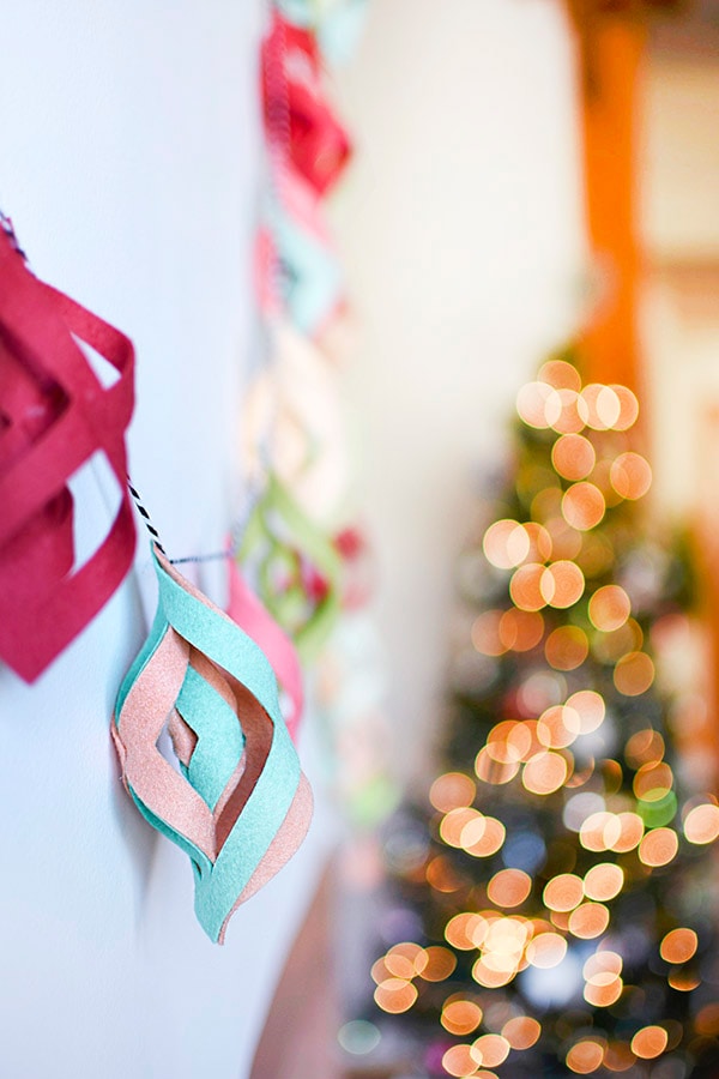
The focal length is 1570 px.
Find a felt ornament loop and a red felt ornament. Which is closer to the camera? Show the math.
Felt ornament loop: pixel (212, 749), depth ≈ 51.5 cm
Red felt ornament: pixel (301, 106), depth ≈ 79.0 cm
Compare the depths: 51.5 < 79.0
Answer: felt ornament loop
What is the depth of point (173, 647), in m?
0.50
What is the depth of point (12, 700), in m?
0.47
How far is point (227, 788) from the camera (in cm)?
51.9
